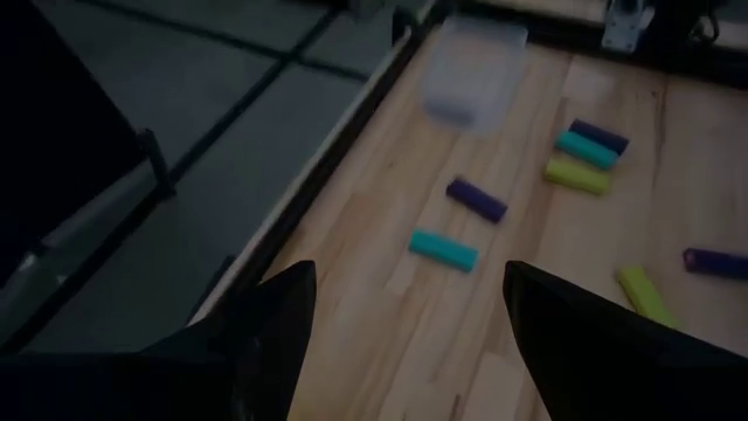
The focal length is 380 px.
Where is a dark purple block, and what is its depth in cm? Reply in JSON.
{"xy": [463, 192], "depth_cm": 47.0}
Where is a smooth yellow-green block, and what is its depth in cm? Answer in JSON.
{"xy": [567, 173], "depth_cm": 48.1}
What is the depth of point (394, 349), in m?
0.38
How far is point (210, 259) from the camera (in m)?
1.38
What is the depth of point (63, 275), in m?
1.37
